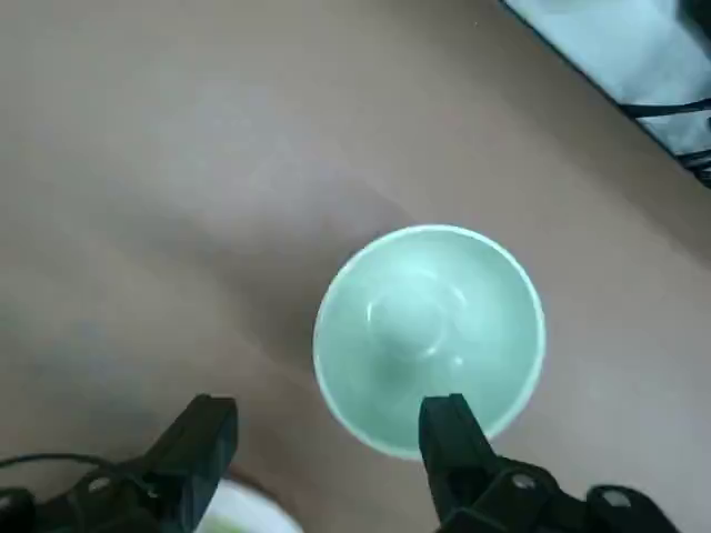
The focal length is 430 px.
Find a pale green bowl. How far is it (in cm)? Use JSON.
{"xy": [430, 313], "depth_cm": 27.0}
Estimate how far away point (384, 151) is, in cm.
26.1
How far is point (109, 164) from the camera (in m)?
0.240
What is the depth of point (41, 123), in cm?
23.4
